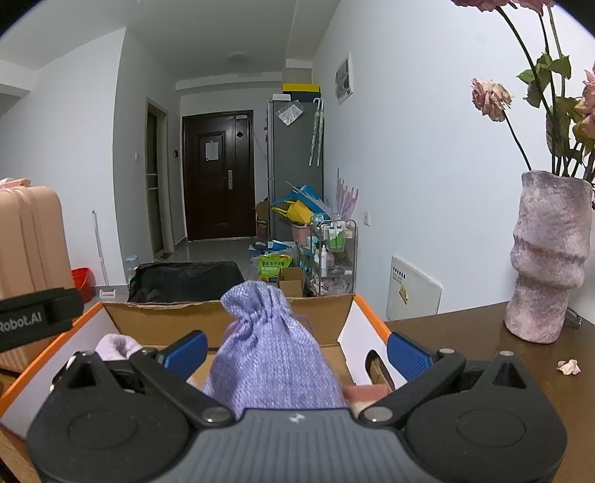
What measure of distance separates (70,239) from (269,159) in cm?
217.7

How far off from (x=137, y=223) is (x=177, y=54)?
2201 mm

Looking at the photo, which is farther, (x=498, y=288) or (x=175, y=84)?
(x=175, y=84)

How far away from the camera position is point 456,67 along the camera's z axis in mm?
611

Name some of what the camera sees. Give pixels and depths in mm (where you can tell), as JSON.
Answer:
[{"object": "pink block", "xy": [366, 394], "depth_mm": 165}, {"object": "dark wooden table", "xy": [465, 334], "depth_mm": 334}, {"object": "lilac fuzzy cloth", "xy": [115, 346], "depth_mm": 221}, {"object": "purple drawstring pouch", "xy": [270, 349], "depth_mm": 145}, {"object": "cardboard box", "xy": [227, 319]}]

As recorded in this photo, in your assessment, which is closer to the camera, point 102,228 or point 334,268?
point 334,268

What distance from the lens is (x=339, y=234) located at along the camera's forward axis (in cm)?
169.6

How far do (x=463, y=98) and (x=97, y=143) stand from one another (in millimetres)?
2677

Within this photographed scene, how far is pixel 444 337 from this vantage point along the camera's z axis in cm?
33.5

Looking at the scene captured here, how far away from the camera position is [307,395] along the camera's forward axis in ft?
0.428

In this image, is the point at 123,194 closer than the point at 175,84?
Yes

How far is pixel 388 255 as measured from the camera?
53.89 inches

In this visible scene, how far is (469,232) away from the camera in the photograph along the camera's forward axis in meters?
0.738

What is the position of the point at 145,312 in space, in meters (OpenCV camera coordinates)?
(-0.186, 0.054, 0.299)

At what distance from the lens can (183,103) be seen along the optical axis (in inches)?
142.67

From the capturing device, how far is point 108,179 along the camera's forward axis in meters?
1.952

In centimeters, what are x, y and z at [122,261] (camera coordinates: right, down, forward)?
(-164.5, -6.2, 221.4)

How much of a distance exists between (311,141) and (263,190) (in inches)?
74.96
